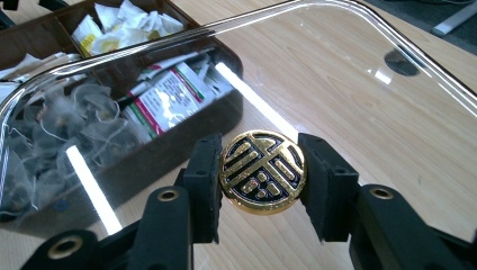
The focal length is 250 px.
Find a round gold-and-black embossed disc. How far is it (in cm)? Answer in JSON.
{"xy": [262, 170], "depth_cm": 8.7}
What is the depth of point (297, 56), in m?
0.343
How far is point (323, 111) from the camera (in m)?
0.291
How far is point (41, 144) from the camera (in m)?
0.211
